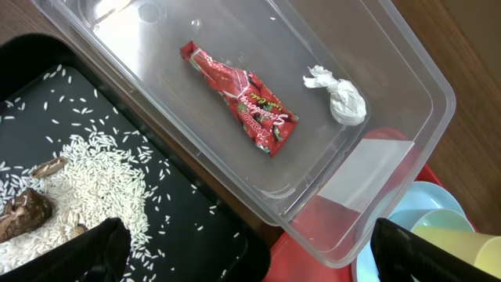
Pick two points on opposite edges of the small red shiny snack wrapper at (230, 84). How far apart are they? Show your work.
True size ≈ 13.4 cm
Edges: (189, 43), (286, 140)
Size in the image = √((286 - 189)² + (140 - 43)²) = 137 px
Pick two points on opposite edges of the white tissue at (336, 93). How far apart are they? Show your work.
True size ≈ 7.8 cm
Edges: (313, 67), (361, 121)
Size in the image = √((361 - 313)² + (121 - 67)²) = 72 px
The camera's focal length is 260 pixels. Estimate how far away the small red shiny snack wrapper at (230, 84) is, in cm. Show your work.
Depth = focal length × true size / size in the image = 260 × 13.4 / 137 = 25.4 cm
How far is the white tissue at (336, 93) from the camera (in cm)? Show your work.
Depth = focal length × true size / size in the image = 260 × 7.8 / 72 = 28.2 cm
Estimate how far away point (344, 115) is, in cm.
27.2
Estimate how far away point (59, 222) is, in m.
0.209
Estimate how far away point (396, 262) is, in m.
0.079
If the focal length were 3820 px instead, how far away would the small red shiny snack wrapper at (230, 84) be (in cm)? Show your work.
Depth = focal length × true size / size in the image = 3820 × 13.4 / 137 = 373.6 cm
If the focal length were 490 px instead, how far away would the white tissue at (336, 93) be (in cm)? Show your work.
Depth = focal length × true size / size in the image = 490 × 7.8 / 72 = 53.1 cm
